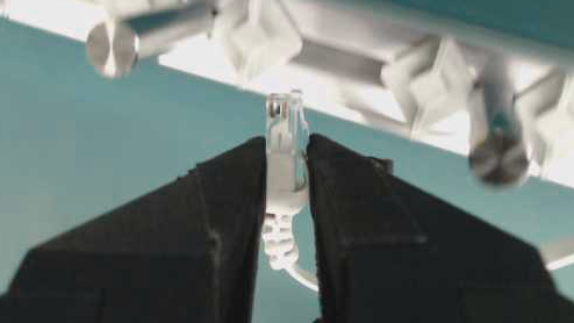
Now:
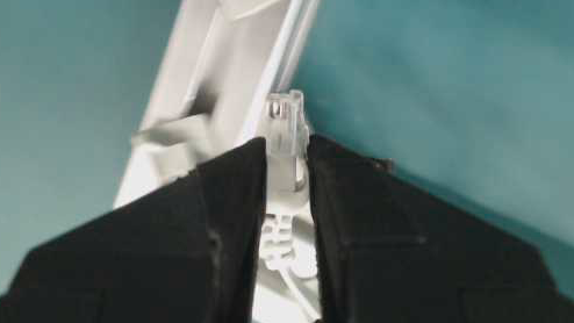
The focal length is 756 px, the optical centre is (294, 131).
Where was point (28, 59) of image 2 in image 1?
out of view
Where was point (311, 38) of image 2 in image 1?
out of view
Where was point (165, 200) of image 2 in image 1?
on the gripper
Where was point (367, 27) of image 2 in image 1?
out of view
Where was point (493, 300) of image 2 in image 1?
on the gripper
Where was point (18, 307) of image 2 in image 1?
on the gripper
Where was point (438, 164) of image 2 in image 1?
out of view
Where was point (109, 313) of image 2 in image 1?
on the gripper
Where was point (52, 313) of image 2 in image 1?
on the gripper
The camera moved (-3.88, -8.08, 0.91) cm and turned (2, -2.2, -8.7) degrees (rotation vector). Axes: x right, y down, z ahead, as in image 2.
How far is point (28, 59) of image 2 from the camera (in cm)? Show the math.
Match in image 1: out of view, so can't triangulate
Estimated depth ≈ 25.4 cm
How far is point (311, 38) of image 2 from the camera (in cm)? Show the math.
Match in image 1: out of view, so can't triangulate
Estimated depth ≈ 22.2 cm
